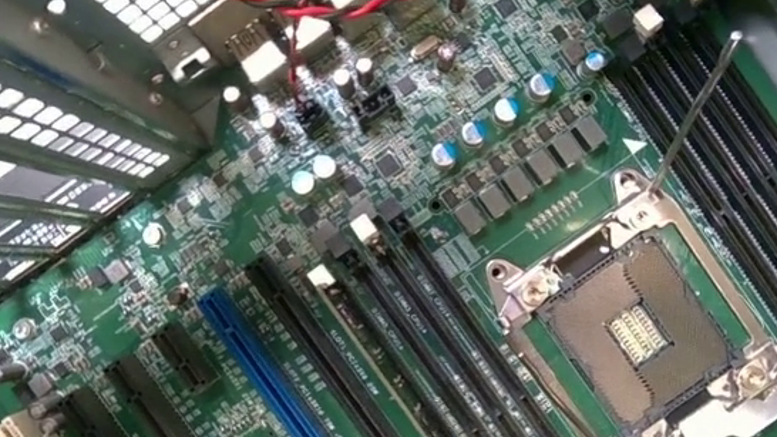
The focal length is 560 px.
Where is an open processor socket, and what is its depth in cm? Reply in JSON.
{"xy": [639, 332], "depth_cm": 20.2}
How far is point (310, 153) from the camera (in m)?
0.20
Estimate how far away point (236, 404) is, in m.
0.20
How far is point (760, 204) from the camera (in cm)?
19.6
